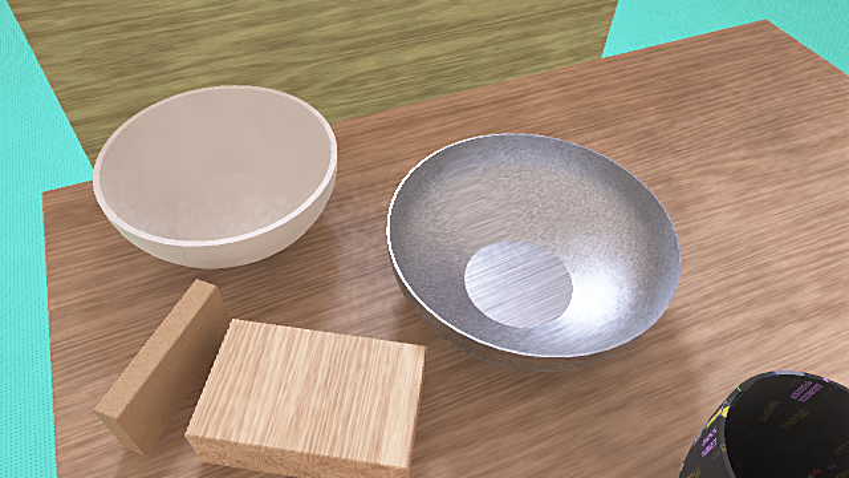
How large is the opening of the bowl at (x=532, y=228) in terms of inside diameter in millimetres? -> 201 millimeters
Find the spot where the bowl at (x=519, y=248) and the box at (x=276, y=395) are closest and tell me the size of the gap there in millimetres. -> 11 millimeters
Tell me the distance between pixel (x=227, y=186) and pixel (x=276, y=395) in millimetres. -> 225 millimeters
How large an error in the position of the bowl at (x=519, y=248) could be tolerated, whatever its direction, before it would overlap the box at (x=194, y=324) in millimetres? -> 114 millimeters
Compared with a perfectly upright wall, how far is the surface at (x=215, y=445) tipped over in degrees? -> 1 deg
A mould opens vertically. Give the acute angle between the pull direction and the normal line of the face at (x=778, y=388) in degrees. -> 89 deg
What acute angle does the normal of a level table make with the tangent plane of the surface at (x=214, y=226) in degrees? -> 90 deg
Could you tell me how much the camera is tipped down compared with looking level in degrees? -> 50 deg
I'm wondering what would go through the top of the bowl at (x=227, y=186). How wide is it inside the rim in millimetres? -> 166 millimeters
